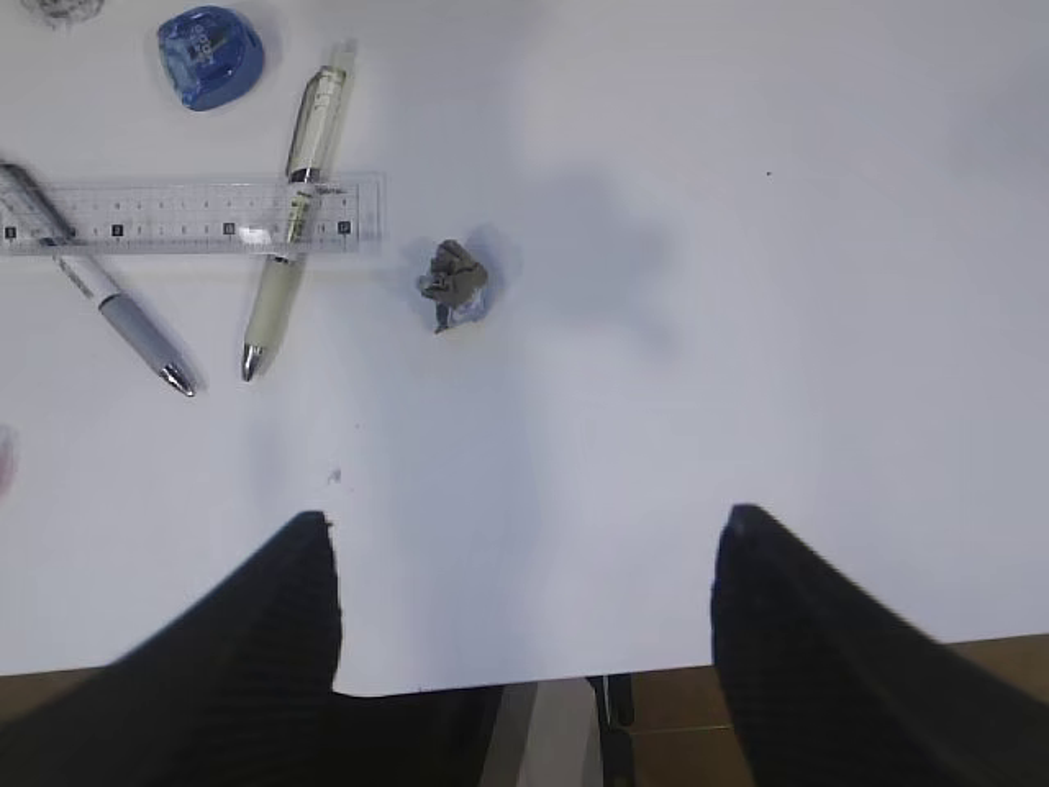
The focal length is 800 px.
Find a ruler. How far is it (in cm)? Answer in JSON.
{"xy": [241, 217], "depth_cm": 34.3}
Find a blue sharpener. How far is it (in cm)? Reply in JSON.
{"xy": [213, 56], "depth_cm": 33.9}
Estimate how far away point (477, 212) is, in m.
0.34
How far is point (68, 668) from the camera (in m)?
0.37
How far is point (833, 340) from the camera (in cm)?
32.9
